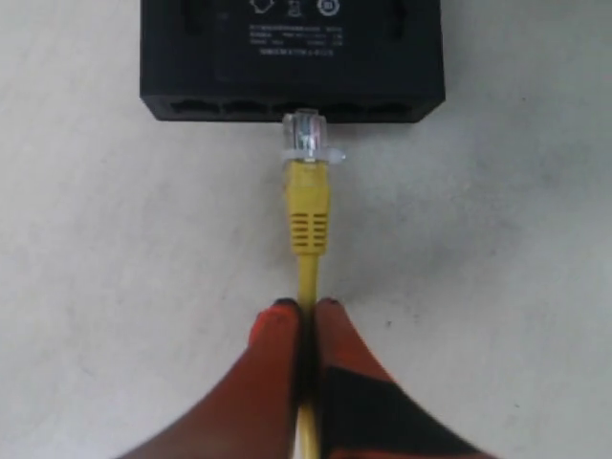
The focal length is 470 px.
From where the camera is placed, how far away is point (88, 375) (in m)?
0.134

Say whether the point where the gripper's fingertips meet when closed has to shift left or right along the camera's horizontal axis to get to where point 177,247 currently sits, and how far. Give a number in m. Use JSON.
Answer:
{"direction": "left", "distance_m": 0.039}

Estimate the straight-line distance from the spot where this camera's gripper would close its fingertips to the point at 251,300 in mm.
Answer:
28

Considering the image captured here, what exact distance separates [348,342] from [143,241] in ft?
0.245

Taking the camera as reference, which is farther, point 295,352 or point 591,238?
point 591,238

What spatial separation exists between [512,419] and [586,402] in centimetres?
2.5

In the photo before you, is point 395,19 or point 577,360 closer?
point 395,19

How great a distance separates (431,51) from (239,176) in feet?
0.215

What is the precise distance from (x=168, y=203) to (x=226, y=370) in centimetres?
5.2

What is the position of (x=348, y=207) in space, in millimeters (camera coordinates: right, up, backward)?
(14, 0, -147)

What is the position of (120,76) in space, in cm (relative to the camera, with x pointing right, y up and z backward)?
(-5.6, 4.0, -14.4)

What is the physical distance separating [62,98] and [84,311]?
2.49 inches

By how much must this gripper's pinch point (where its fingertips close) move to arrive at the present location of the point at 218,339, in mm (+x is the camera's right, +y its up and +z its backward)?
(-27, -7, -19)

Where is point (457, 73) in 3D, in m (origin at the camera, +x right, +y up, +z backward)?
(0.050, 0.044, -0.156)

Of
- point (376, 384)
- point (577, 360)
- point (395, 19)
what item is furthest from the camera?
point (577, 360)

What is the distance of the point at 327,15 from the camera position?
12.5 centimetres

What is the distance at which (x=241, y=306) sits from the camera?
0.460 ft

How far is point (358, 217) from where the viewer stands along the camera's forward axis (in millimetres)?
147

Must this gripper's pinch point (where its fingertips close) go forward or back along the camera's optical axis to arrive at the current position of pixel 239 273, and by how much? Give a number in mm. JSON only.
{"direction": "forward", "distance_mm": 22}

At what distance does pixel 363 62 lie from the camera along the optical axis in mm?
125

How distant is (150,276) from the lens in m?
0.139

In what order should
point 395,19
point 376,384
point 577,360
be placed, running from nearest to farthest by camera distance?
point 376,384 → point 395,19 → point 577,360

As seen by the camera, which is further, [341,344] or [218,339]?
[218,339]

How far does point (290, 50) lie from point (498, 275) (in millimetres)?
94

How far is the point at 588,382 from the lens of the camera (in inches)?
5.85

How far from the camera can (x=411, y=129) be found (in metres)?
0.152

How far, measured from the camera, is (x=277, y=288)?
0.466 ft
